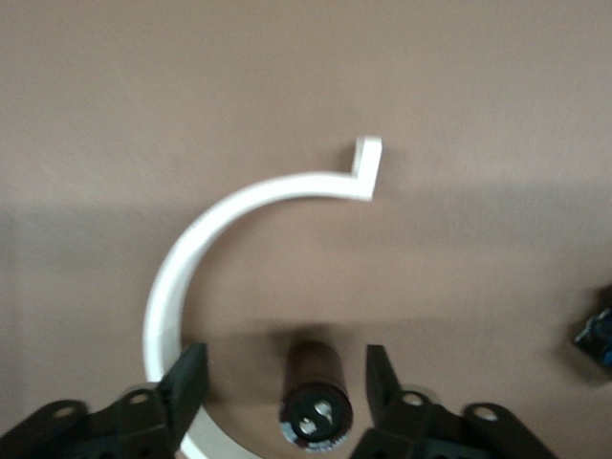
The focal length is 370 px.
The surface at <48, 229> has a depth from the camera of 18.0 cm.
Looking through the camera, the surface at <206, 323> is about 18.2 cm away.
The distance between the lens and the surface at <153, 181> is 17.7 cm.
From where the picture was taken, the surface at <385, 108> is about 17.3 cm away.
